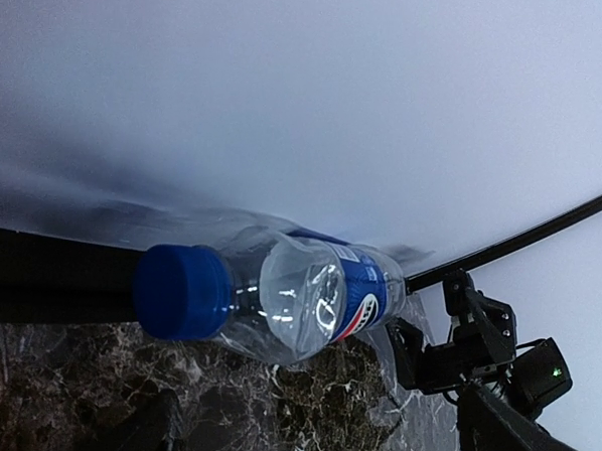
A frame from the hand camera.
Question: Sideways and up-down adjustment to point the claw at the blue cap? Use a full sentence.
Answer: Aiming the tool tip at the blue cap without moving forward requires 39 mm left and 34 mm up.

Question: Give me the range from the camera to the blue cap. Use a full sentence.
Answer: From the viewpoint of this photo, the blue cap is 91 mm away.

